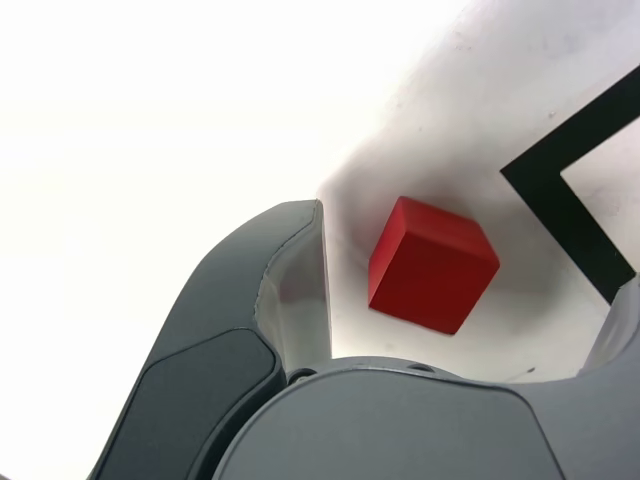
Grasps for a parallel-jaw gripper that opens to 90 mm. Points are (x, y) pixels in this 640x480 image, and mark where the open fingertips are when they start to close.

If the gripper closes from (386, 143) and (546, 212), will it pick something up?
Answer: No

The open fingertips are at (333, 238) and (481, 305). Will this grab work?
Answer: Yes

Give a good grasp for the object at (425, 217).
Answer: [[329, 243], [520, 260]]

